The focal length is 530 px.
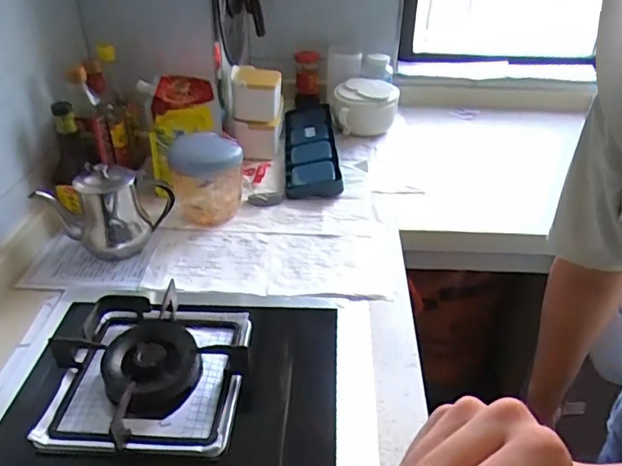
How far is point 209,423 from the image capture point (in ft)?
1.92

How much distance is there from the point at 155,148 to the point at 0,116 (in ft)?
0.90

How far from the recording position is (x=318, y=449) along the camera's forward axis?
0.64 metres

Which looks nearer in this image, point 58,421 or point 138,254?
point 58,421

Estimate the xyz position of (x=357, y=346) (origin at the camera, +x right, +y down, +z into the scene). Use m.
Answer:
(0.061, 0.149, 0.698)

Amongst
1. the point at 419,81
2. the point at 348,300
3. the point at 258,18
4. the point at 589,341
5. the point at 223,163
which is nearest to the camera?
the point at 589,341

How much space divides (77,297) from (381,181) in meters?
0.59

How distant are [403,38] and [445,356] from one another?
2.585 ft

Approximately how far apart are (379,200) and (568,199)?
45.8cm

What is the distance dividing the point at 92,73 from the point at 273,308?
51.2cm

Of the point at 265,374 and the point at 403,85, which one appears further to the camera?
the point at 403,85

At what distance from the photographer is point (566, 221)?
0.57 m

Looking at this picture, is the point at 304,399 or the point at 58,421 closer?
the point at 58,421

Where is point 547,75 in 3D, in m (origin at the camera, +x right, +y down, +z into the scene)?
(0.612, -0.409, 1.370)

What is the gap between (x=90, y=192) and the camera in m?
0.78

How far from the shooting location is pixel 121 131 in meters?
0.94

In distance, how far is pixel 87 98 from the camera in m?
0.85

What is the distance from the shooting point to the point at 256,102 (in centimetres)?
101.8

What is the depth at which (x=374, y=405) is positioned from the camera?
62.1cm

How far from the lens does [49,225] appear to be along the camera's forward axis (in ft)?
2.80

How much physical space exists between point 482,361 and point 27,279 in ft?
3.50

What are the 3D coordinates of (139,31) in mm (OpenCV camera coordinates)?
(-308, -363, 952)

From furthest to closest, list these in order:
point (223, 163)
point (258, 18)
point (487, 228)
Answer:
point (487, 228) > point (258, 18) > point (223, 163)
